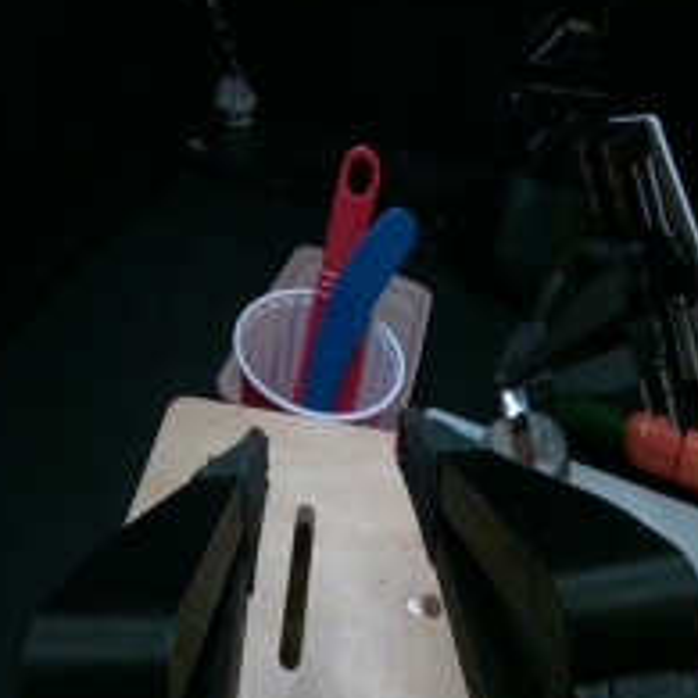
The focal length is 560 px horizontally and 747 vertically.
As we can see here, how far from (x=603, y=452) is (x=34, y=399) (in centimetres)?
44.9

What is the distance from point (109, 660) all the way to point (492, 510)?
6.0cm

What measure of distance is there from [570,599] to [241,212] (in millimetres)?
619

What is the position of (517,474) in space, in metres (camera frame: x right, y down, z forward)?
(0.031, 0.017, 0.104)

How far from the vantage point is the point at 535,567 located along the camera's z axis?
0.259 ft

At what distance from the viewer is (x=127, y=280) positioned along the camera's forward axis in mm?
530

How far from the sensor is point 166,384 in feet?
1.465

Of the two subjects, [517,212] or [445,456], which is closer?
[445,456]

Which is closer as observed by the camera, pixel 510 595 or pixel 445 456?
pixel 510 595

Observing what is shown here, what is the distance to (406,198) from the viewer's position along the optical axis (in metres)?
0.749

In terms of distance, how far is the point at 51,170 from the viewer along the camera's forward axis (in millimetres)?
505

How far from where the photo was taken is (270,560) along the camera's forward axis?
22.0cm

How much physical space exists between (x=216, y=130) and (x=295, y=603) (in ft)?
2.249

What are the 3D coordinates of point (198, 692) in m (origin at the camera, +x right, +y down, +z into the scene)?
(-0.028, 0.048, 0.102)

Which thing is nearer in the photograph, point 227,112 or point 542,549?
point 542,549

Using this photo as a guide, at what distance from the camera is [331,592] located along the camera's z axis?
0.215 metres

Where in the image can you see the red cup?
[263, 377]

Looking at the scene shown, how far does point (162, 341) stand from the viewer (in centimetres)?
47.9
